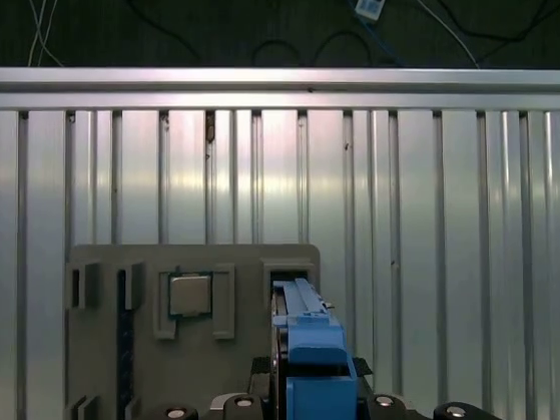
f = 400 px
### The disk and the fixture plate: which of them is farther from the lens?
the fixture plate

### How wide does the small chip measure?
approximately 3.3 centimeters

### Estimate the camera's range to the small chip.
approximately 32.1 centimeters

